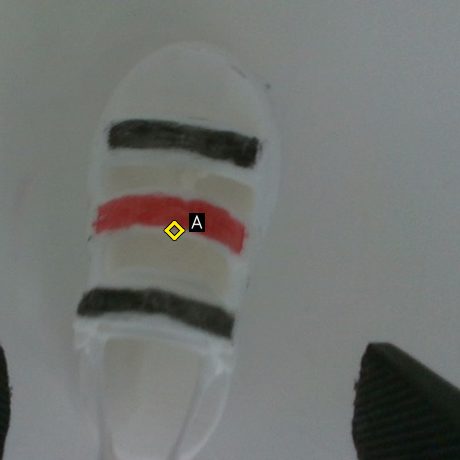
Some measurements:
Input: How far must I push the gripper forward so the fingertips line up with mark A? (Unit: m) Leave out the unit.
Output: 0.038
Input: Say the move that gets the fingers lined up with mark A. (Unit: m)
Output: left: 0.000, then up: 0.019
